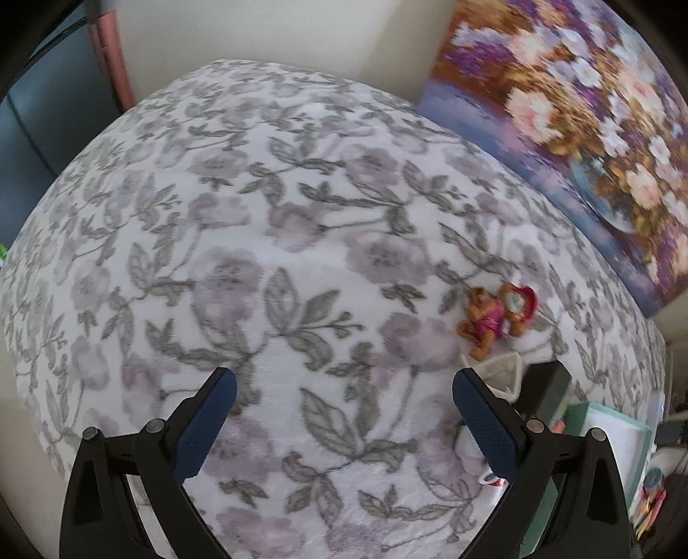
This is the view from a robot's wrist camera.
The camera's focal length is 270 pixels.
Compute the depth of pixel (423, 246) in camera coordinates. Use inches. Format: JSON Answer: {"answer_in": 8.9}
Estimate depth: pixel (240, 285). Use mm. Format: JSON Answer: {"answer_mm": 198}
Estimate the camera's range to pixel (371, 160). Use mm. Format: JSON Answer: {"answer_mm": 264}
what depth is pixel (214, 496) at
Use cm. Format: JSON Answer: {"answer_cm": 13.7}
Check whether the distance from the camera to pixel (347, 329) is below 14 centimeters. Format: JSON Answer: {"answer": false}
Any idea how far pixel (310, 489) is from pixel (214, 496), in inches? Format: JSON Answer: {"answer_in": 2.9}
